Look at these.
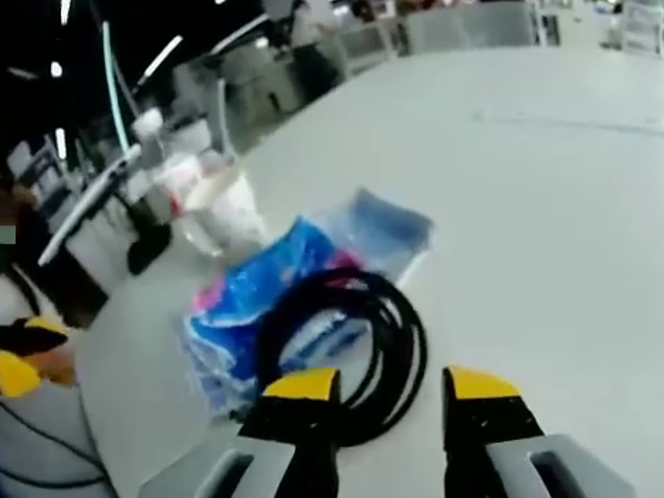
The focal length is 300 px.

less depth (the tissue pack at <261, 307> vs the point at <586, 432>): The point at <586, 432>
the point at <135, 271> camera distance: 39.5 cm
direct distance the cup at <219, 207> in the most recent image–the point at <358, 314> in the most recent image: 14.0 cm
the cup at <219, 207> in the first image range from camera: 23.2 cm
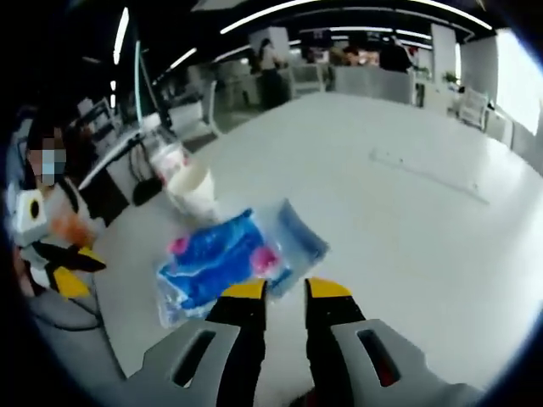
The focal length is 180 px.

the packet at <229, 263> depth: 17.3 cm
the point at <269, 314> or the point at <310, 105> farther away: The point at <310, 105>
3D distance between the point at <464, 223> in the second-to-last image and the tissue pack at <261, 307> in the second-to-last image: 16.1 cm
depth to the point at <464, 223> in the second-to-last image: 21.3 cm
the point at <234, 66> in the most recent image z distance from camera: 307.4 cm
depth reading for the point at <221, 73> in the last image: 320.6 cm
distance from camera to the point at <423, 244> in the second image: 16.7 cm
